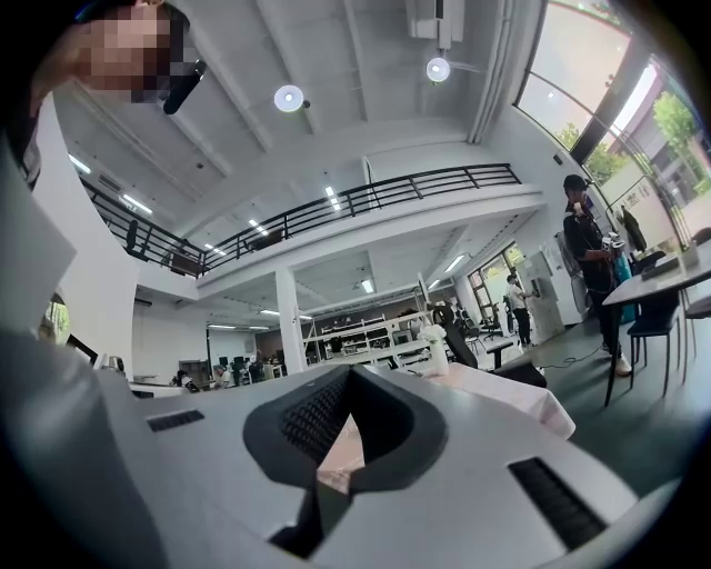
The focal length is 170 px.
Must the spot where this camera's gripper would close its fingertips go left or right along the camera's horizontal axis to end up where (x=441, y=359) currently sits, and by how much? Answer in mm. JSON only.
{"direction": "right", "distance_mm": 476}

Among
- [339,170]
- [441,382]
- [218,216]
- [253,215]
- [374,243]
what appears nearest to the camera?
[441,382]

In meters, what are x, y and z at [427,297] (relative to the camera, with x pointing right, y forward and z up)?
(1.030, 2.197, -0.211)

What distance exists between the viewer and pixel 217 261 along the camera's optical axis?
11.787 feet

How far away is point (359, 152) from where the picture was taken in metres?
3.352

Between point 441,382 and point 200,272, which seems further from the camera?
point 200,272

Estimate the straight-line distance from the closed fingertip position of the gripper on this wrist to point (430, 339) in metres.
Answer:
0.830

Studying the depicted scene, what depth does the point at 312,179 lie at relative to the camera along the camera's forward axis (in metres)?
5.094

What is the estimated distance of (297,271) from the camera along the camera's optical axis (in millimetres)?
3498

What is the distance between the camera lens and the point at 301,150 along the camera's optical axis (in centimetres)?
369.3

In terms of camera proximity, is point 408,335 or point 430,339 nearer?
point 430,339

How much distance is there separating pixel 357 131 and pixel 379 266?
363.4cm

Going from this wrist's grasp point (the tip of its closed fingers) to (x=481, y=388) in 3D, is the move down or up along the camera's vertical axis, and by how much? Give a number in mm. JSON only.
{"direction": "down", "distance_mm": 338}

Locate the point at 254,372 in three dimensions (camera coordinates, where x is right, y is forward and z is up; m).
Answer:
(-1.932, 2.802, -1.799)

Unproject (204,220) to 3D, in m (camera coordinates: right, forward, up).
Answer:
(-4.396, 3.860, 1.830)

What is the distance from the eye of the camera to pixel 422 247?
358.0cm

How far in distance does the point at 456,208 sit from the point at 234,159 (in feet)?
19.701

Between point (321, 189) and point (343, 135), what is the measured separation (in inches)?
86.82

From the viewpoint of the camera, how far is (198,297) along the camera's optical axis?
2987 millimetres

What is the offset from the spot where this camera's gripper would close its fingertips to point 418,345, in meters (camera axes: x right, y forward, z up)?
(0.932, 2.086, -0.838)

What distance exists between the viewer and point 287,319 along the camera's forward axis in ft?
7.879

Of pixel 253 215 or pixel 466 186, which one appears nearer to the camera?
pixel 466 186

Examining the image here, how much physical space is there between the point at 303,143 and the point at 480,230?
506.3 cm

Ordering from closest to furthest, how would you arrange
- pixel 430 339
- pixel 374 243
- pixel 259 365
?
pixel 430 339
pixel 374 243
pixel 259 365

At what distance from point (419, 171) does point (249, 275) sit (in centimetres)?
408.5

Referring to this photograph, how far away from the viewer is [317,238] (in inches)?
102.08

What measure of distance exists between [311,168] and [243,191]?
1996 mm
